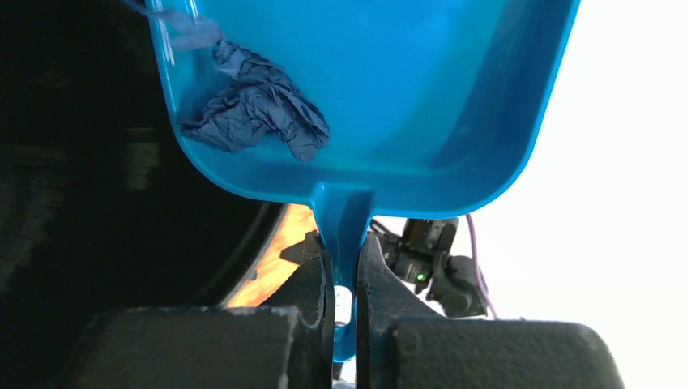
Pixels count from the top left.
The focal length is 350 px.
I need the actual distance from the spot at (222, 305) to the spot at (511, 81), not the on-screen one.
I get 13.5cm.
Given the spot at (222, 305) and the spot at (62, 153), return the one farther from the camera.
The spot at (62, 153) is further away.
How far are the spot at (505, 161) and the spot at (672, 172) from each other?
Around 75.1cm, point to point.
